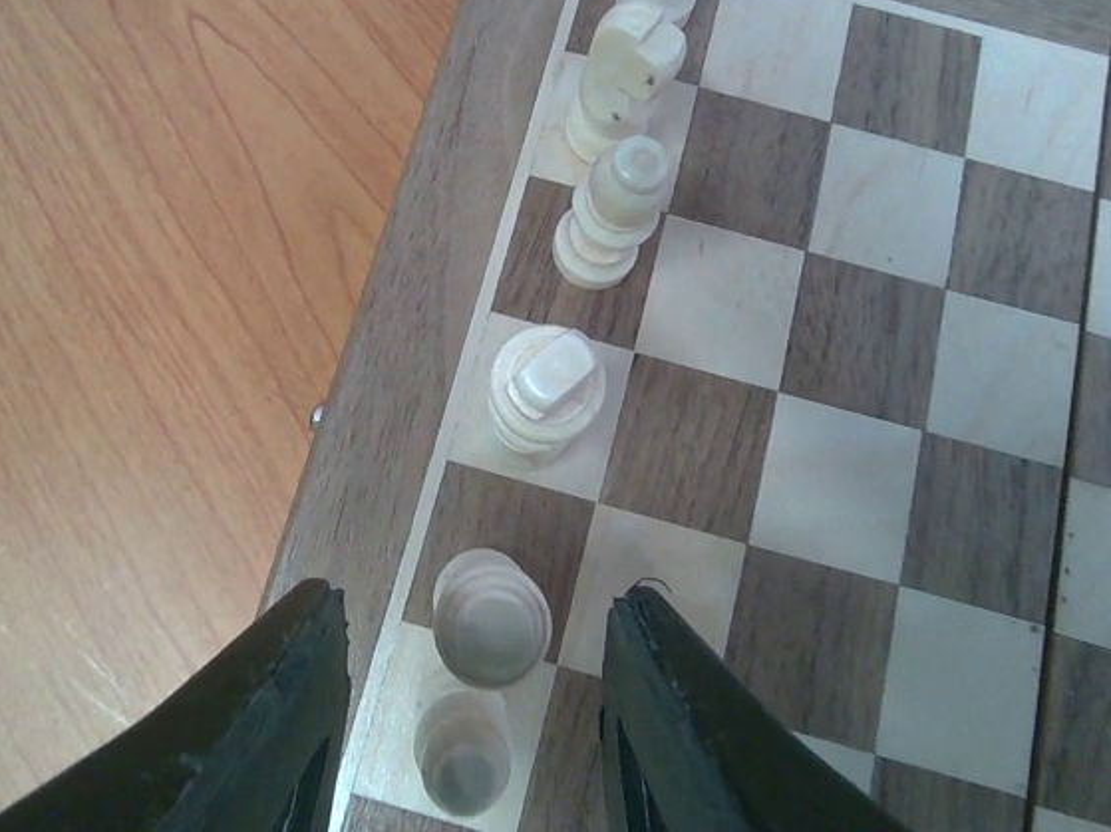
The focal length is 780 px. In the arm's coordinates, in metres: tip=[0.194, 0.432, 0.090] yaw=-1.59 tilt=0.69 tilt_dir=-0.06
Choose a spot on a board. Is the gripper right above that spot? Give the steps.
Board: at (847, 340)
Spot straight below the gripper: (483, 626)
Gap right in the picture ≈ 0.074 m
Gap up in the picture ≈ 0.051 m
Picture right, in the arm's axes = (cos(yaw), sin(yaw)) = (cos(-1.59), sin(-1.59)) = (-0.019, -1.000)
Picture up, in the arm's axes = (-sin(yaw), cos(yaw)) = (1.000, -0.019)
Move = gap right × picture right + gap up × picture up = 0.074 × (-0.019, -1.000) + 0.051 × (1.000, -0.019) = (0.050, -0.075) m
Target = tip + move = (0.194, 0.432) + (0.050, -0.075) = (0.244, 0.357) m
Distance to move = √(0.050² + (-0.075)²) = 0.090 m
Lined up (within 0.02 m)? 0.090 ≥ 0.02, so no
